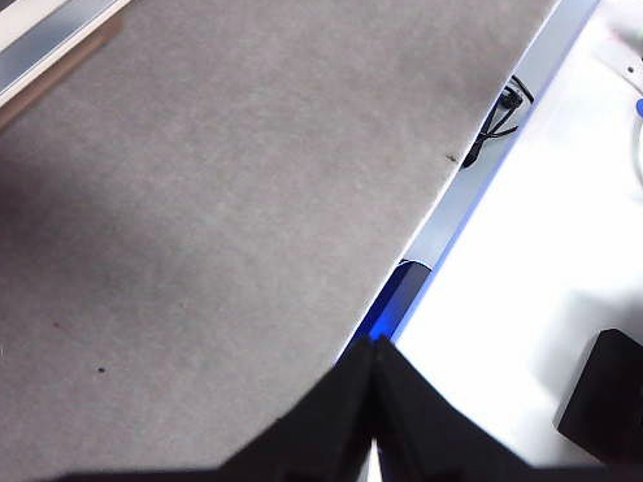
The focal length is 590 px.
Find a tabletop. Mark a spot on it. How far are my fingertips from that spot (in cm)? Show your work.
Where the fingertips would meet: at (376, 377), depth ≈ 12.3 cm
Tabletop: at (234, 183), depth ≈ 38.8 cm
Ahead = object depth - fingertip depth = 38.8 - 12.3 = 26.5 cm
Right of the fingertips ≈ -9.2 cm
Down from the fingertips ≈ -6.4 cm
Total distance = sqrt(ahead^2 + right^2 + down^2) = sqrt(26.5^2 + (-9.2)^2 + (-6.4)^2) = 28.8 cm
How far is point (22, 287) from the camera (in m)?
0.340
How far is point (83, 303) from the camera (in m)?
0.346
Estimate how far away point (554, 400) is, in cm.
40.9
